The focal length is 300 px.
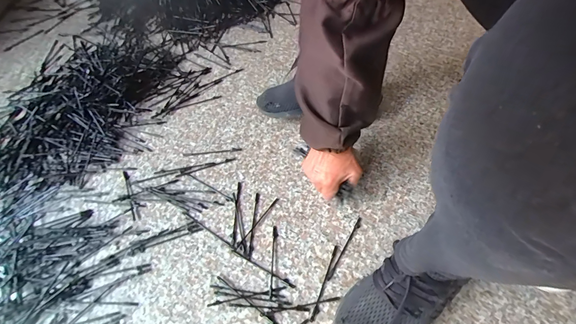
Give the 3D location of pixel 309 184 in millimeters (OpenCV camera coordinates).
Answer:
(39, 42, 544)

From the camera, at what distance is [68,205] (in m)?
0.542

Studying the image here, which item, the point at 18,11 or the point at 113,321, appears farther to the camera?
the point at 18,11

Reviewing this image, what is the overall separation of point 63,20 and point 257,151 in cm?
72.6

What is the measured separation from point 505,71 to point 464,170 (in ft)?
0.146

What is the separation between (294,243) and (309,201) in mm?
78

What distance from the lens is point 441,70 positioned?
67.7 centimetres

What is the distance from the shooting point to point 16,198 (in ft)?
1.780

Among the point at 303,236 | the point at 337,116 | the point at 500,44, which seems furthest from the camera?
the point at 303,236

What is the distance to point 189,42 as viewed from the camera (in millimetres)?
773

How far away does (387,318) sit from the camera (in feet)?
1.239

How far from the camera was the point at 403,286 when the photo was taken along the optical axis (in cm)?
36.9

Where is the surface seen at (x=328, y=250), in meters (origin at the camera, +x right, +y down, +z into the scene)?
(0.066, 0.142, 0.478)

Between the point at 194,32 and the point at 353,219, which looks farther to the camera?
the point at 194,32

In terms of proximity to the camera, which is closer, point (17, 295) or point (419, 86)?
point (17, 295)

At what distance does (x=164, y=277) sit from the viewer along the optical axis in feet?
1.534

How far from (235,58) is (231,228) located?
43.9 cm

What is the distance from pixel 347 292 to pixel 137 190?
0.408 m

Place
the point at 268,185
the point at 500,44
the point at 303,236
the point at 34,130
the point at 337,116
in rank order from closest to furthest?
1. the point at 500,44
2. the point at 337,116
3. the point at 303,236
4. the point at 268,185
5. the point at 34,130

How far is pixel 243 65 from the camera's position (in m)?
0.728

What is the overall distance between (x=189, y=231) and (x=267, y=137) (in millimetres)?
233

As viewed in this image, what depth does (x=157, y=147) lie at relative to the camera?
1.982 feet

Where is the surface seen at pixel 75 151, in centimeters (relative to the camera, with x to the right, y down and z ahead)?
(-42.4, -2.1, 59.0)
